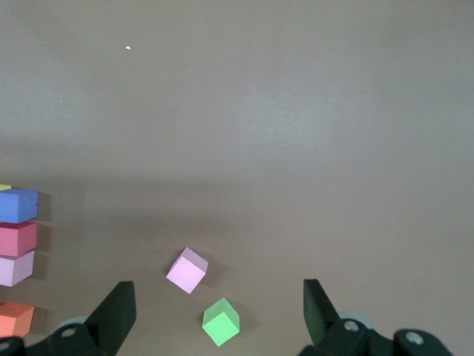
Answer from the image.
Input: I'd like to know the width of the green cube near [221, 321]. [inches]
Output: 3.1
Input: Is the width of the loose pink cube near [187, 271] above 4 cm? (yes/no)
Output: yes
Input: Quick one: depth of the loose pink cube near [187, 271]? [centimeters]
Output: 60.7
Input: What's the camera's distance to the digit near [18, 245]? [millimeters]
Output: 600
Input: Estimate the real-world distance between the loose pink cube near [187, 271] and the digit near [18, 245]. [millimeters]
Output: 359
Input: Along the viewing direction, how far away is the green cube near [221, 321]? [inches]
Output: 24.4
